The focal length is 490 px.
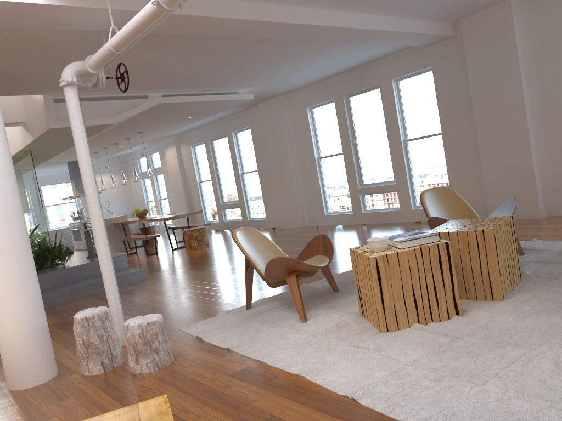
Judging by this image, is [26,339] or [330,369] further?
[26,339]

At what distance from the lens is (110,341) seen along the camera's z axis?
11.3 ft

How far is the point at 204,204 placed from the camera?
13234 mm

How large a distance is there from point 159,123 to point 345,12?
16.6 ft

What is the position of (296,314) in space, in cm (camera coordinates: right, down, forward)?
(13, 84, 393)

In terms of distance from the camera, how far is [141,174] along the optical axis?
15.9 m

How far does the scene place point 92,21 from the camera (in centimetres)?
394

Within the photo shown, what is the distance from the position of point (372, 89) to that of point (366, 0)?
10.2 feet

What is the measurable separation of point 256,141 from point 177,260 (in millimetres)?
3618

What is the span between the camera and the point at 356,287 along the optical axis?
358 centimetres

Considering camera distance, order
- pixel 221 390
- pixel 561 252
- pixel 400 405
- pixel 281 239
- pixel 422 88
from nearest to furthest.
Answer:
pixel 400 405, pixel 221 390, pixel 561 252, pixel 422 88, pixel 281 239

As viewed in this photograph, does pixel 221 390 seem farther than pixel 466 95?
No

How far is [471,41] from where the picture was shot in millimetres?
6573

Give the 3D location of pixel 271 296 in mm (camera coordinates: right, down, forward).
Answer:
(-93, 831, 4707)

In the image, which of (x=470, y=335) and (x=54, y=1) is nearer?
(x=470, y=335)

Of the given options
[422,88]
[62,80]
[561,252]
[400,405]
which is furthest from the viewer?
[422,88]

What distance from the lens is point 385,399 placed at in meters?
2.30

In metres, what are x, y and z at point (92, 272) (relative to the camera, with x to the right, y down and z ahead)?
(-2.75, 0.90, 7.11)

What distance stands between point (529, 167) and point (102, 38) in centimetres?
530

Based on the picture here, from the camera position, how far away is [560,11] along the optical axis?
5811 mm

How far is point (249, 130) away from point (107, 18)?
23.8 feet

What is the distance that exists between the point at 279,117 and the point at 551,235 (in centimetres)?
594

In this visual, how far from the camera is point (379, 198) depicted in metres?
8.54
